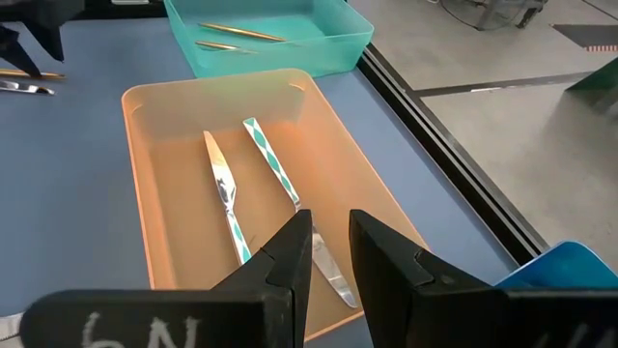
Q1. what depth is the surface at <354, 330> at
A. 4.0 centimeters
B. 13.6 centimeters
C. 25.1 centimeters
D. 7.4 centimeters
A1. C

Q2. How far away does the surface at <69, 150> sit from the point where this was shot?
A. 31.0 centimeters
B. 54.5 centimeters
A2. A

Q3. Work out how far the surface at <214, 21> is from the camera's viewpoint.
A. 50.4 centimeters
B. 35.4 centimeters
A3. A

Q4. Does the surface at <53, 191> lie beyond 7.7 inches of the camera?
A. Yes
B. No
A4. A

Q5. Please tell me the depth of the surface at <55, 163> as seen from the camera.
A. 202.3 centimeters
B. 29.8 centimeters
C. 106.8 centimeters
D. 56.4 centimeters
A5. B

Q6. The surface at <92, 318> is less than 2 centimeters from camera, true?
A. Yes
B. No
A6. B

